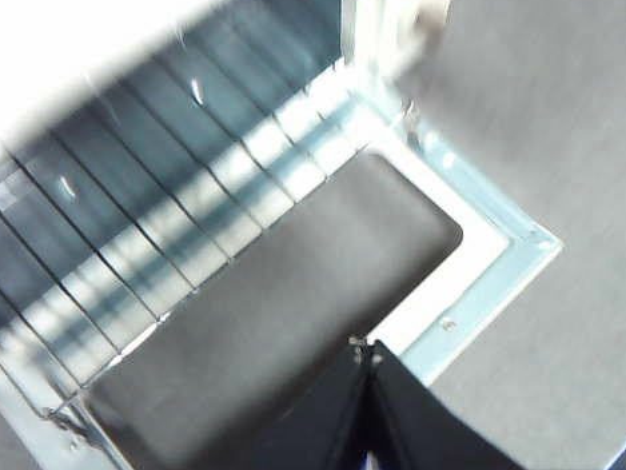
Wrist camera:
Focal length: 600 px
In camera coordinates, pixel column 509, row 281 has a depth of 13.9 inches.
Judging by eye, pixel column 466, row 246 is 14.4 inches from the camera.
The real-world distance between pixel column 509, row 281 and pixel column 358, row 242 is approximately 4.2 inches.
Relative to the camera, pixel column 379, row 150 sits at a depth of 17.1 inches.
The camera is separated from pixel column 358, row 242 by 16.2 inches.
Along the camera's viewing axis, pixel column 539, row 219 is 16.1 inches out.
Pixel column 195, row 423 appears at a camera distance of 14.8 inches.
Judging by eye, pixel column 263, row 237 is 16.3 inches from the camera.
